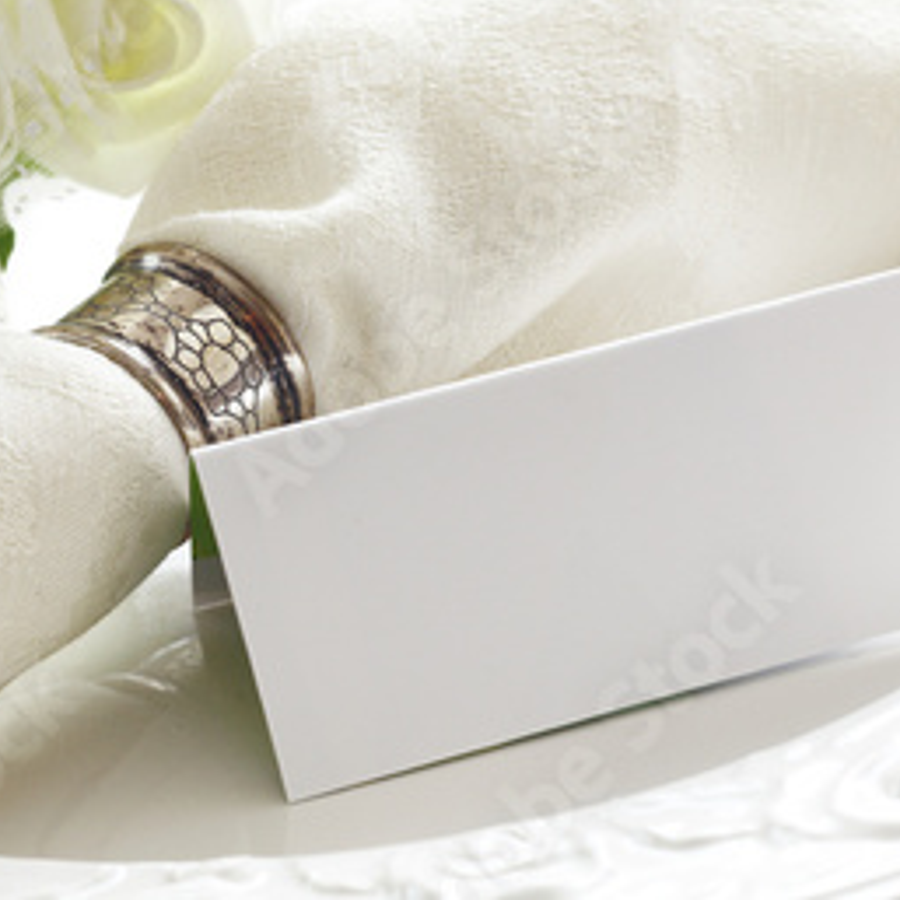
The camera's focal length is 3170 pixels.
Input: I'd like the distance from the camera to the ornate napkin ring near (194,344). Round it.
Output: Its depth is about 40 cm.
Input: At what distance from the camera does the white place card near (614,530) appear? Round it.
Output: It's roughly 39 cm from the lens.
Input: How far off is the ornate napkin ring near (194,344) from the white place card near (614,530)? Round it.
Output: Around 6 cm, point to point.
